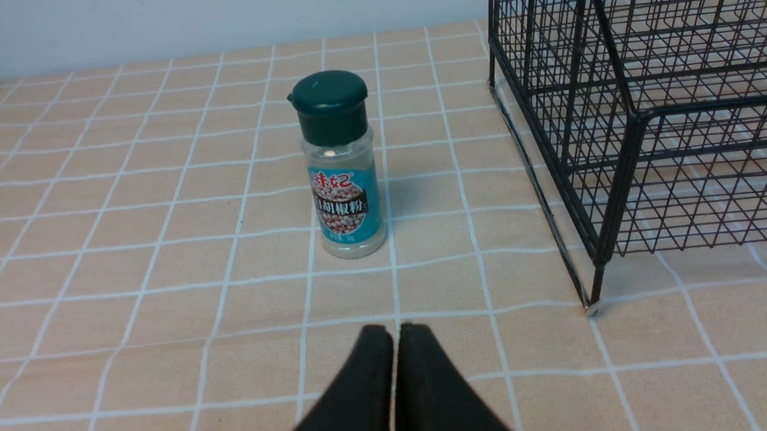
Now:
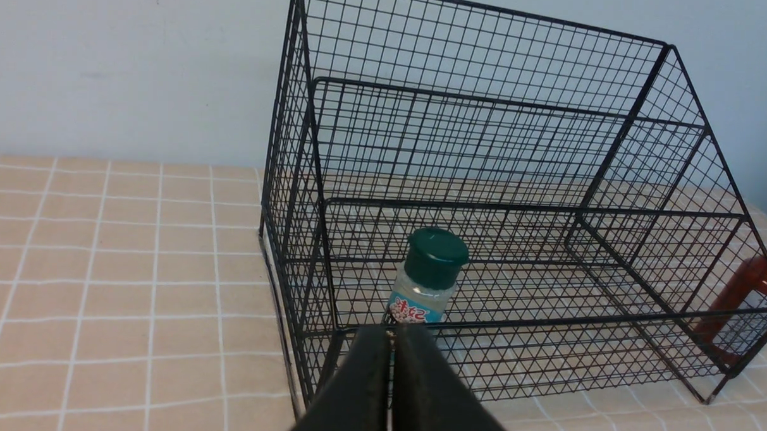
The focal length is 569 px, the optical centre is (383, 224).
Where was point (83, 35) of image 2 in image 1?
out of view
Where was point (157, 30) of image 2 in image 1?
out of view
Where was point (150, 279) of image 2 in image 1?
[379, 144]
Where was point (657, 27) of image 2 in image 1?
out of view
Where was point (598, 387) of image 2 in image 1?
out of view
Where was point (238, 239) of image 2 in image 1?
[465, 94]
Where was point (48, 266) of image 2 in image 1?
[280, 143]
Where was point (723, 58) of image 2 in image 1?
out of view
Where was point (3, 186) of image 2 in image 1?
[231, 80]
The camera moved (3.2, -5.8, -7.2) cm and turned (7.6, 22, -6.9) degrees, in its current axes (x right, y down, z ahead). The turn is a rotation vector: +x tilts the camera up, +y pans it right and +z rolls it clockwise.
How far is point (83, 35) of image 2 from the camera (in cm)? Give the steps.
In image 1: out of view, so can't triangulate
Estimated depth ≈ 50.9 cm
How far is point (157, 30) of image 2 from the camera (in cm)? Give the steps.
In image 1: out of view, so can't triangulate
Estimated depth ≈ 52.3 cm
